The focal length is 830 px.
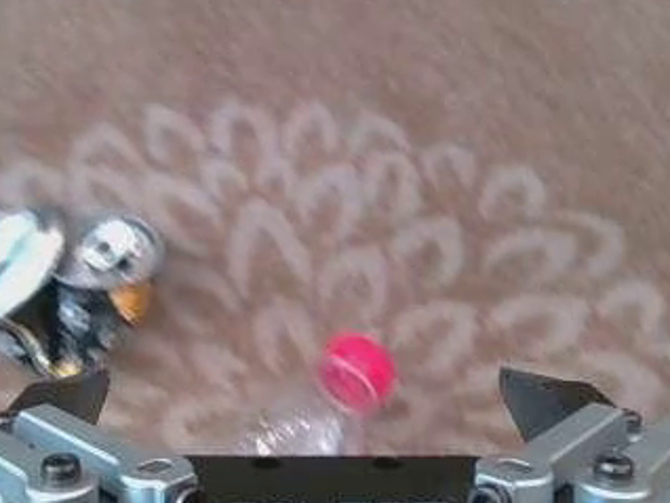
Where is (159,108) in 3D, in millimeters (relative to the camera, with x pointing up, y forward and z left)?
(88, 496, 108)

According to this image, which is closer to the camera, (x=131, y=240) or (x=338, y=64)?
(x=131, y=240)

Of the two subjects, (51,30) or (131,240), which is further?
(51,30)

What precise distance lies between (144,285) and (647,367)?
254 mm

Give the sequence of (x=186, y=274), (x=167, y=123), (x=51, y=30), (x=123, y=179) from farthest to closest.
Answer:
(x=51, y=30), (x=167, y=123), (x=123, y=179), (x=186, y=274)

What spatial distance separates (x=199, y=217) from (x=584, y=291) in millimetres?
211

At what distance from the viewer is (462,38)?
592 millimetres

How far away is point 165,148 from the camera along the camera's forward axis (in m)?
0.474

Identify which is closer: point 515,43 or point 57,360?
point 57,360

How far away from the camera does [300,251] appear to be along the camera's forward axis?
1.451 feet

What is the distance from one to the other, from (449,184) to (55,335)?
24.5 cm

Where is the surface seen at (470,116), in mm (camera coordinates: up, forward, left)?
(88, 537, -87)

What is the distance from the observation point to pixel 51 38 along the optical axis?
522 mm

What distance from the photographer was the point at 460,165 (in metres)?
0.506

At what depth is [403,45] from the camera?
0.576 meters

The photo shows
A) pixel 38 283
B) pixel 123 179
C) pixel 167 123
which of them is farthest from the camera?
pixel 167 123

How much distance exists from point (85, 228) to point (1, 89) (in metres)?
0.161

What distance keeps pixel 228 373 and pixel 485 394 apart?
12.3cm

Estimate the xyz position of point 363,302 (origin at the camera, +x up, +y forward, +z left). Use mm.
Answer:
(-25, 427, -14)

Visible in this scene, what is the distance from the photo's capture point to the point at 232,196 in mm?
459

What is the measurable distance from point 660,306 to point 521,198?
0.095m

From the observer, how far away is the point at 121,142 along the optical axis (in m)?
0.472

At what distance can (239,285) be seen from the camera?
42.1 centimetres
